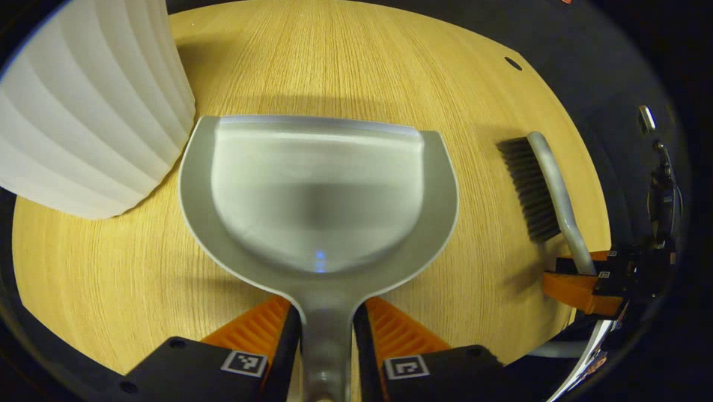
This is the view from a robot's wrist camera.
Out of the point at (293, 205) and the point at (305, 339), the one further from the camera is the point at (293, 205).
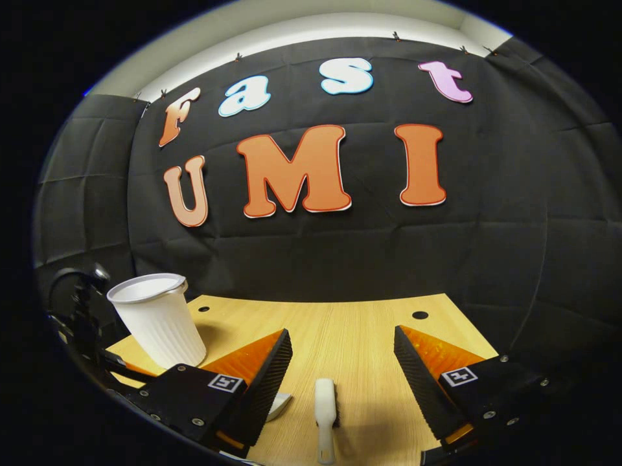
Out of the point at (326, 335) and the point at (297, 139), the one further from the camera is the point at (297, 139).
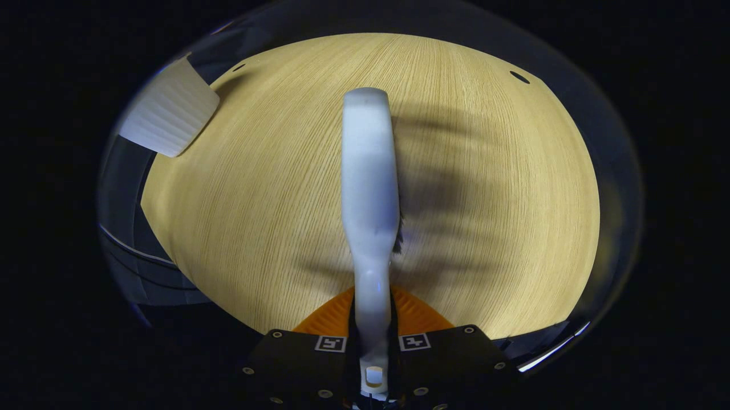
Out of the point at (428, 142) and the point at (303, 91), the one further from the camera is the point at (303, 91).
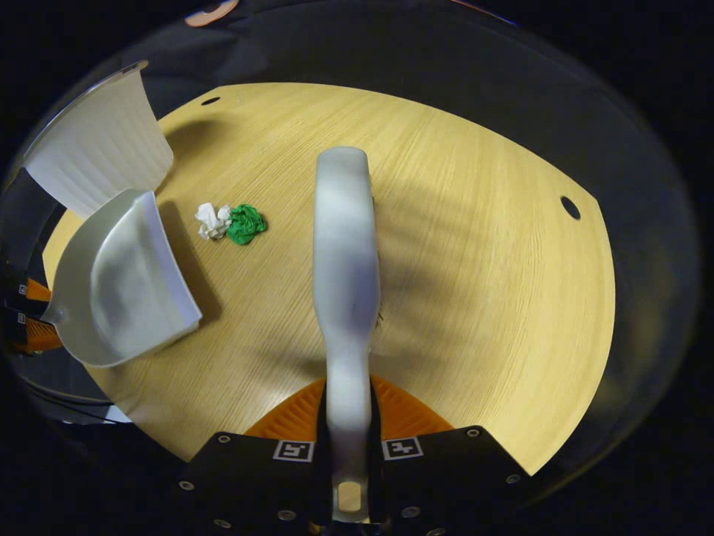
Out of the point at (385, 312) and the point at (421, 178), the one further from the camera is the point at (421, 178).
